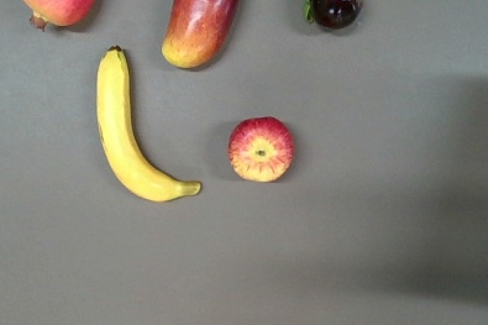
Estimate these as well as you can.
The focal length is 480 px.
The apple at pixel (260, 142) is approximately 7.1 centimetres in width.
